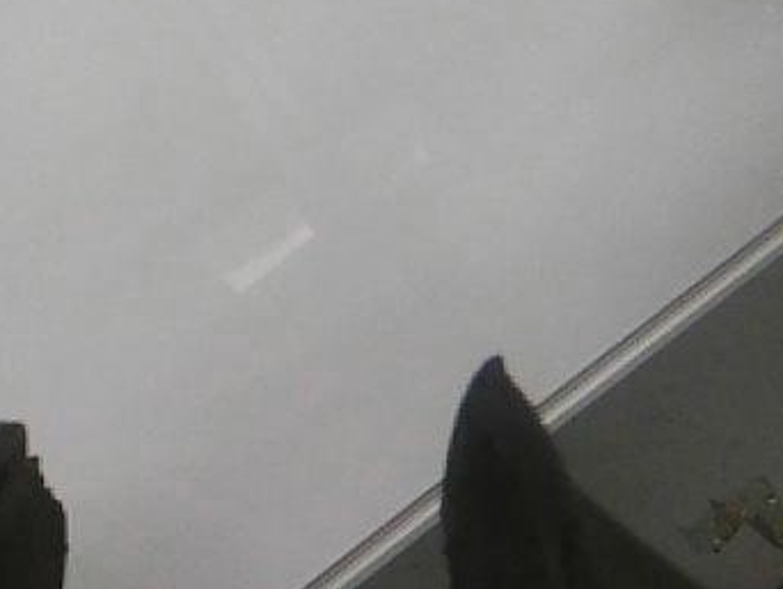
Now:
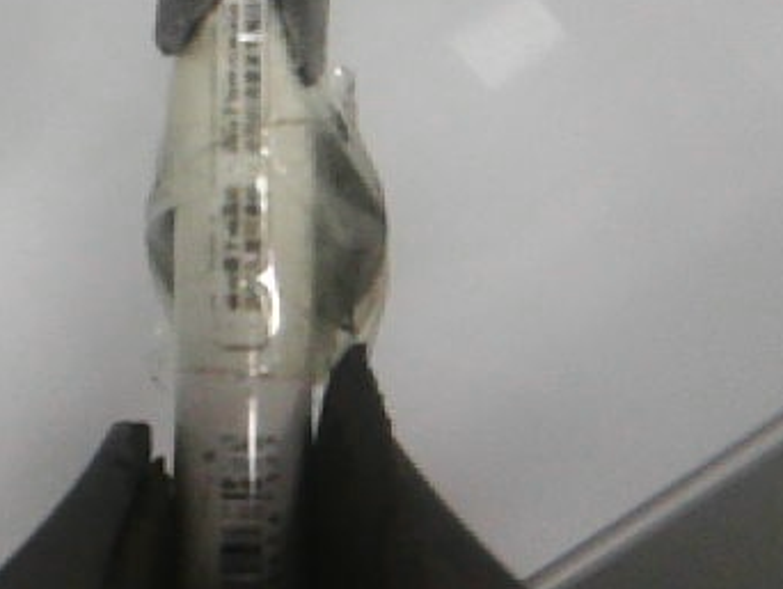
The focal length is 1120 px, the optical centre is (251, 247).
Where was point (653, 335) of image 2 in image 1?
[338, 372]
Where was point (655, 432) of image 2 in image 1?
[347, 473]
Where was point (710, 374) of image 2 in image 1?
[388, 415]
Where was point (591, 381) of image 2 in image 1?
[289, 416]
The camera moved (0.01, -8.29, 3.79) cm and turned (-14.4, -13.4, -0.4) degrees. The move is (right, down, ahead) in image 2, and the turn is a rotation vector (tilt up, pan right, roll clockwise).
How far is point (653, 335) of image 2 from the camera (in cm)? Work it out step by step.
Match in image 1: (338, 372)
Lens distortion: small
With the camera's turn undone = (338, 372) rotated by (14.4, 13.4, 0.4) degrees = (614, 88)
Disparity in y = 88 − 335 = -247 px
Pixels from centre = 88 − 247 = -159 px
Depth = (focal length × move down − pixels from centre × move ahead) / disparity = (1120 × (-8.29) − (-159) × 3.79) / (-247) = (-9284.8 − (-602.61)) / (-247) = -8682.19 / (-247) = 35.2 cm
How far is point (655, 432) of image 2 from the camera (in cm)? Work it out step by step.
Match in image 1: (347, 473)
Lens distortion: small
With the camera's turn undone = (347, 473) rotated by (14.4, 13.4, 0.4) degrees = (618, 193)
Disparity in y = 193 − 432 = -239 px
Pixels from centre = 193 − 247 = -54 px
Depth = (focal length × move down − pixels from centre × move ahead) / disparity = (1120 × (-8.29) − (-54) × 3.79) / (-239) = (-9284.8 − (-204.66)) / (-239) = -9080.14 / (-239) = 38.0 cm
